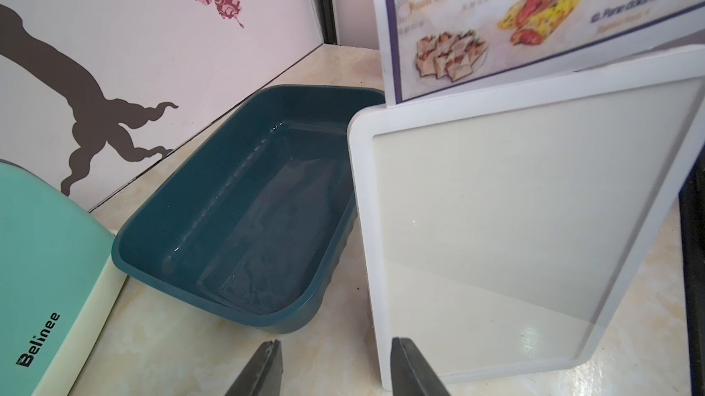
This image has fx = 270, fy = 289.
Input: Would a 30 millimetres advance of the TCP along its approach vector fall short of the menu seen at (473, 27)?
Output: yes
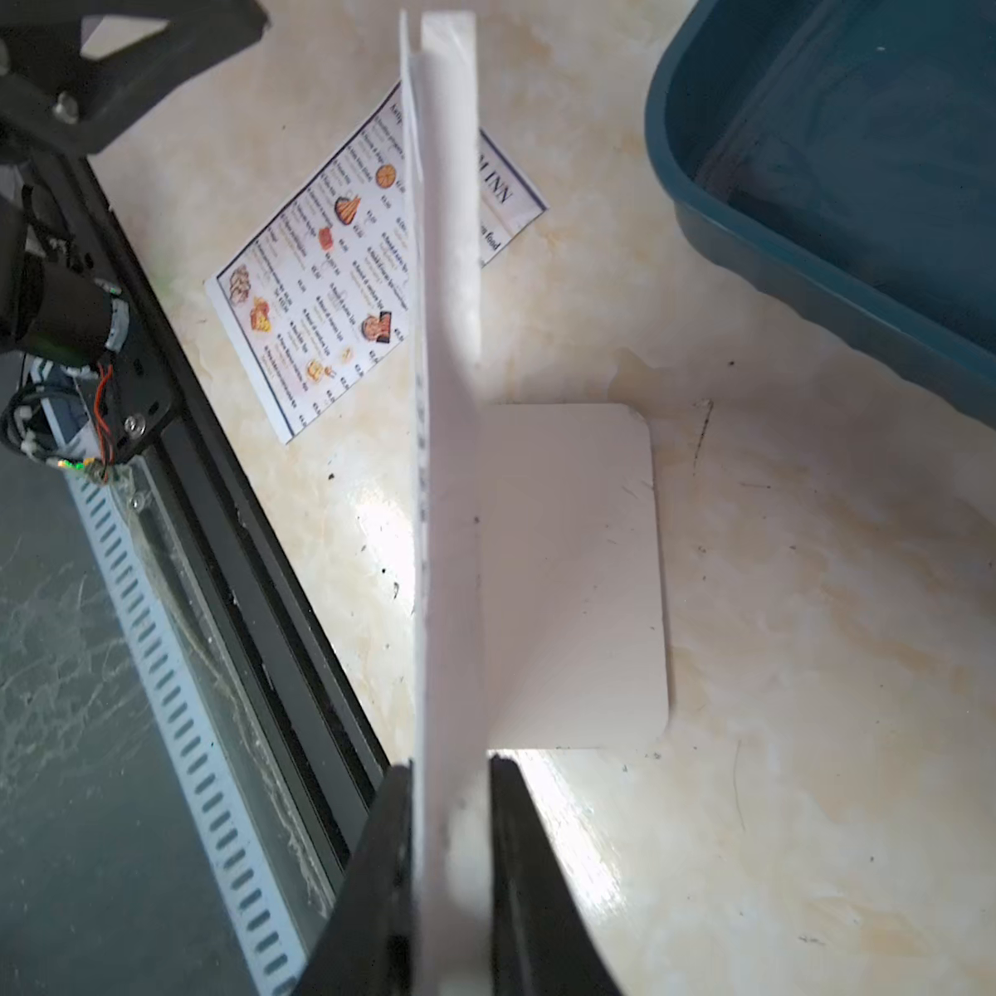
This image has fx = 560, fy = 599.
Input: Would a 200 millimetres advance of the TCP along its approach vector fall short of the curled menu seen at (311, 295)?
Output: yes
